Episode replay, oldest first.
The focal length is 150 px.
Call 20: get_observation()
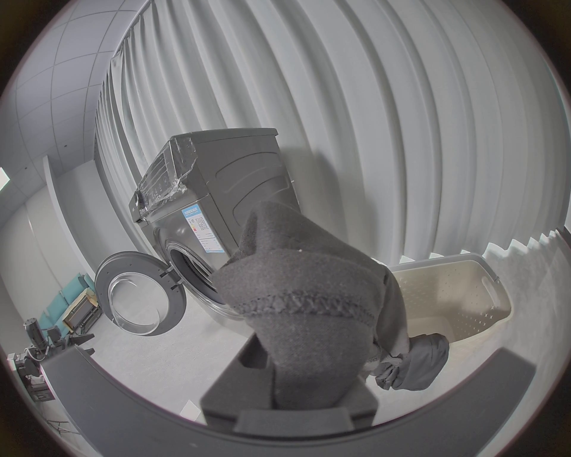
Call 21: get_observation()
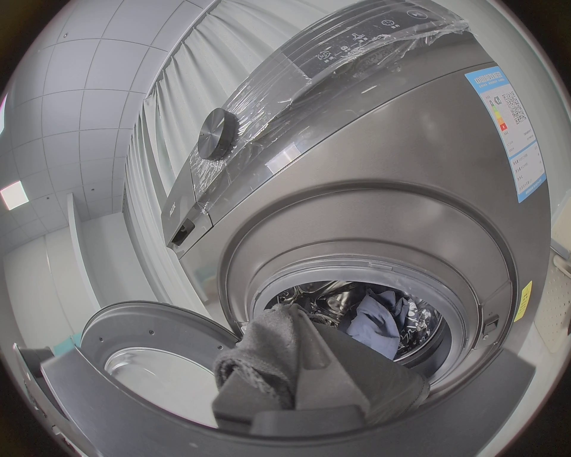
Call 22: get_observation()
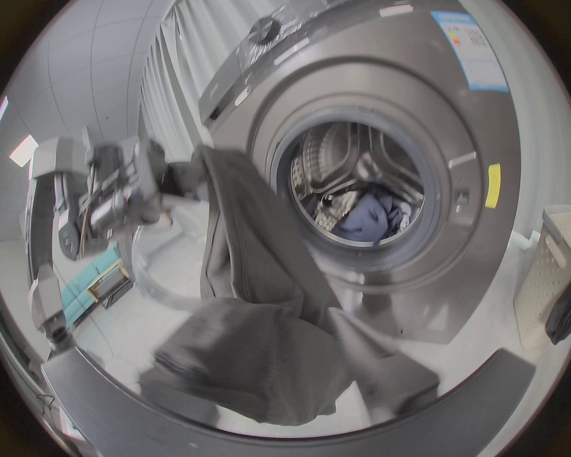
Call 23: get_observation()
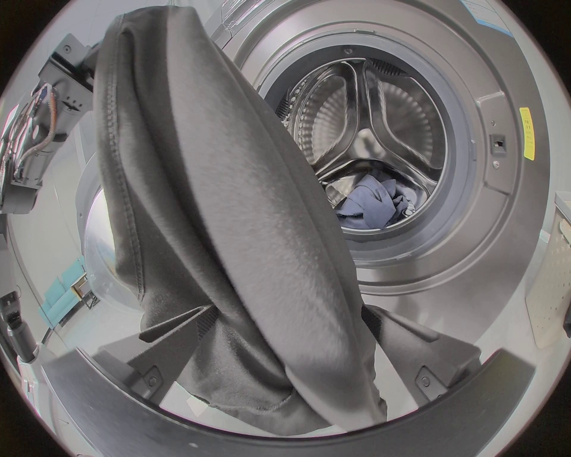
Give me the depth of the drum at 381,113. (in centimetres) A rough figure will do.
30 cm

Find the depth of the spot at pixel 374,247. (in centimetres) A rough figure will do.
23 cm

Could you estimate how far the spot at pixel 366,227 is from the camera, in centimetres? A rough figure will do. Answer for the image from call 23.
30 cm

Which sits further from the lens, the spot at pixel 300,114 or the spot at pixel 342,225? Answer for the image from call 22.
the spot at pixel 342,225

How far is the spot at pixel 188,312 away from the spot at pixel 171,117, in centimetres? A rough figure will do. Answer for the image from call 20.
147 cm

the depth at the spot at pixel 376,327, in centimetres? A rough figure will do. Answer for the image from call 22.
38 cm

